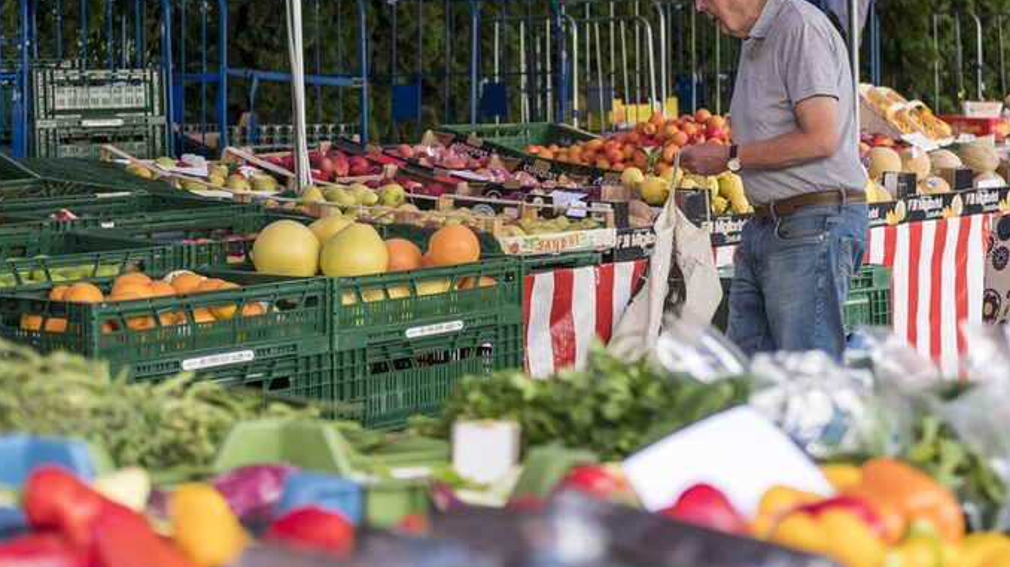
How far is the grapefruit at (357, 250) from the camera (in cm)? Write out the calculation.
Edge pixels: (319, 254), (388, 254)
Physical size ≈ 16.8 cm
Size in pixels = 388 − 319 = 69 px
Focal length ≈ 1670 px
Distance from the camera = focal length × physical size / size in pixels = 1670 × 16.8 / 69 = 406.6 cm
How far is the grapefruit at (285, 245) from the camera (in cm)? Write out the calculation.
Edge pixels: (252, 248), (320, 248)
Physical size ≈ 17.3 cm
Size in pixels = 320 − 252 = 68 px
Distance from the camera = focal length × physical size / size in pixels = 1670 × 17.3 / 68 = 424.9 cm
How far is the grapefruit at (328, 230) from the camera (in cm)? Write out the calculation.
Edge pixels: (318, 243), (353, 218)
Physical size ≈ 11.3 cm
Size in pixels = √((353 − 318)² + (243 − 218)²) = 43 px
Distance from the camera = focal length × physical size / size in pixels = 1670 × 11.3 / 43 = 438.9 cm
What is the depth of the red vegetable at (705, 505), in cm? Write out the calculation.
Edge pixels: (666, 507), (748, 531)
Physical size ≈ 9.0 cm
Size in pixels = √((748 − 666)² + (531 − 507)²) = 85 px
Distance from the camera = focal length × physical size / size in pixels = 1670 × 9.0 / 85 = 176.8 cm
